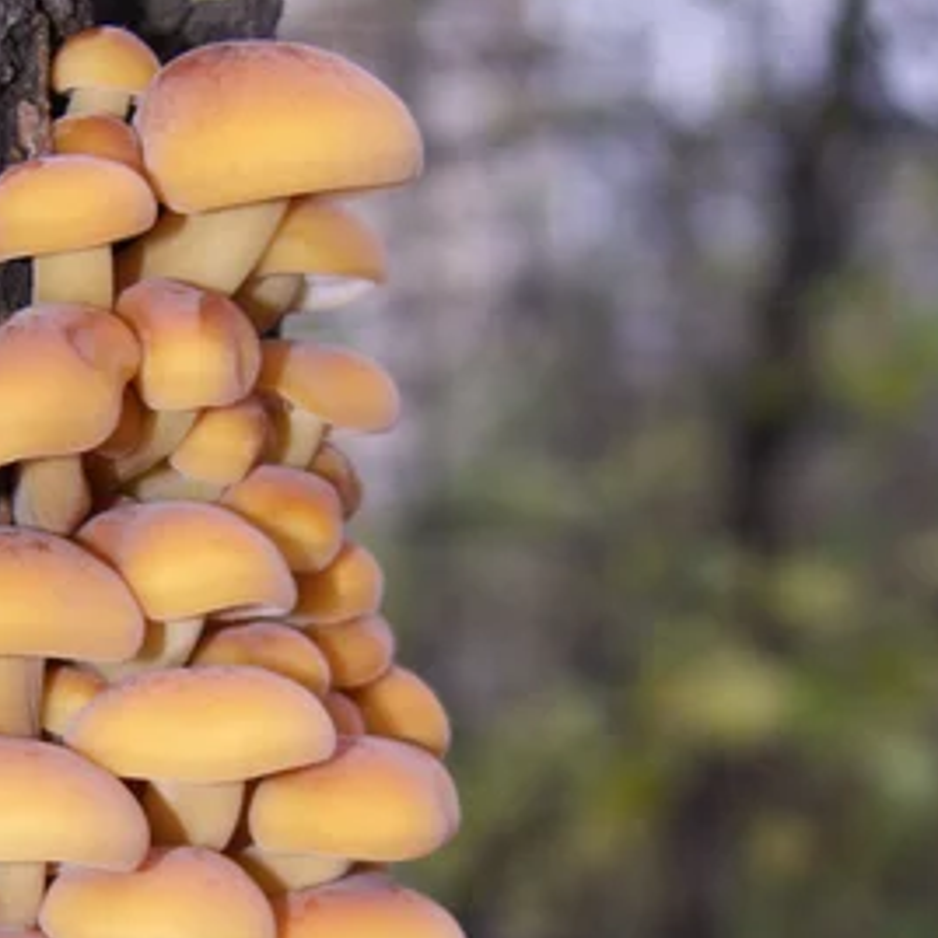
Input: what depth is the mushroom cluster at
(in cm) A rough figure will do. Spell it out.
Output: Thirty-five centimetres
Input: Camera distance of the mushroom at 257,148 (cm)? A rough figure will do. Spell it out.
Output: Thirty-three centimetres
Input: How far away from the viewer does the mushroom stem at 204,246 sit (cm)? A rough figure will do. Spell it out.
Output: Thirty-five centimetres
